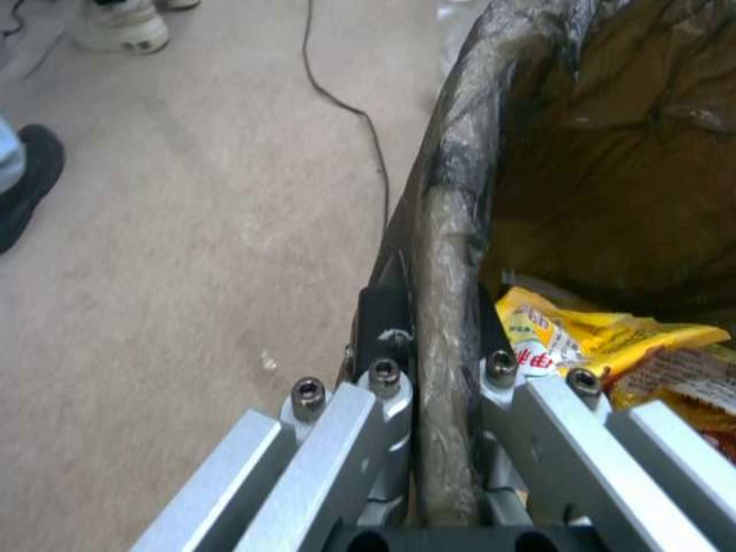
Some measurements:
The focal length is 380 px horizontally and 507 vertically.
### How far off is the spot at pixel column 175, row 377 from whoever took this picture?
around 0.551 meters

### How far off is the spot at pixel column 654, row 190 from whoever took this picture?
around 0.204 meters

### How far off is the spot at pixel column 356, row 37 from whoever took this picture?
around 1.103 meters

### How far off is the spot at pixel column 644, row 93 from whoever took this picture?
around 0.176 meters

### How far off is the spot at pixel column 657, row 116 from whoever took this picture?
around 0.181 meters

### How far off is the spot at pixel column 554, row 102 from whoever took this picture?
around 0.165 meters

